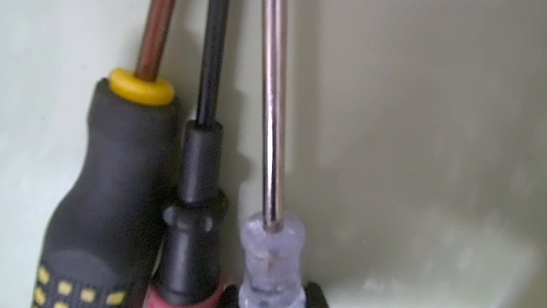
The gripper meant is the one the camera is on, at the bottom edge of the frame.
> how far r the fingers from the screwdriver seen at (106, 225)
about 5.3 cm
